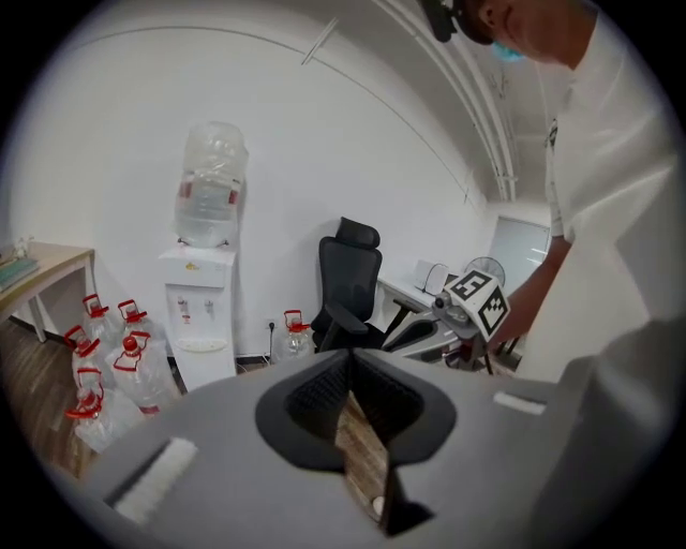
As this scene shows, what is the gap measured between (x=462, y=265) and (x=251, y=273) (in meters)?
3.12

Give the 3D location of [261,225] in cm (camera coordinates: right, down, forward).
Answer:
(-45.8, -25.2, 81.5)

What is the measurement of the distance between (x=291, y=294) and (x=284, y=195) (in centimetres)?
61.2

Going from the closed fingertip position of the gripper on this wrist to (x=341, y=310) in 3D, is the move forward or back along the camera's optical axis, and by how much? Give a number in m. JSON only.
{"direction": "forward", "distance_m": 0.590}

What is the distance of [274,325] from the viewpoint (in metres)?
1.03

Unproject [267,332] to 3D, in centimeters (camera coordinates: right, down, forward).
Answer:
(-52.8, 42.3, 101.2)

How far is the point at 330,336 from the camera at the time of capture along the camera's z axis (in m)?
0.70

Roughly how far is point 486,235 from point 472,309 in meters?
4.01

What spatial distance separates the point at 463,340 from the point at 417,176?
5.313ft

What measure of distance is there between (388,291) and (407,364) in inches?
52.65

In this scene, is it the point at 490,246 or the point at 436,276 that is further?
the point at 490,246

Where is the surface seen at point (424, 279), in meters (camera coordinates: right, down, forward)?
(0.680, 0.066, 1.281)

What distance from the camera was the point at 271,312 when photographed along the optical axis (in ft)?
3.26

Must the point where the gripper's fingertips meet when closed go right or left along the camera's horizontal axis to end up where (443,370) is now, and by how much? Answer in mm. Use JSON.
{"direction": "right", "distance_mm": 41}

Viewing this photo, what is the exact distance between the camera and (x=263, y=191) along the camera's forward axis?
0.76 meters

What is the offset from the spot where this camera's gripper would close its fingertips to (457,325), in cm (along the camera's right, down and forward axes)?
(15.2, 2.3, 8.7)

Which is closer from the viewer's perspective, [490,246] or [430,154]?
[430,154]

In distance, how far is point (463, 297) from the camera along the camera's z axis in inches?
7.72

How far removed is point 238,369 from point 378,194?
1645 millimetres

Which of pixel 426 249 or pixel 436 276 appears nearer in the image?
pixel 436 276

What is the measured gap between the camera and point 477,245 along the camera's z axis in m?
2.81

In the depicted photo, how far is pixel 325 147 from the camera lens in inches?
33.62

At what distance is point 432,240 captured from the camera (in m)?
1.74

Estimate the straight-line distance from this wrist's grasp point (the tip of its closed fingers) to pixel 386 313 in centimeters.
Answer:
156.0

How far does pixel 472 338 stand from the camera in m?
0.17

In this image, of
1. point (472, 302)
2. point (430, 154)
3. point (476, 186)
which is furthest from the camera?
point (476, 186)

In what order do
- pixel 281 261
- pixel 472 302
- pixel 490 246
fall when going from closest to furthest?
pixel 472 302 < pixel 281 261 < pixel 490 246
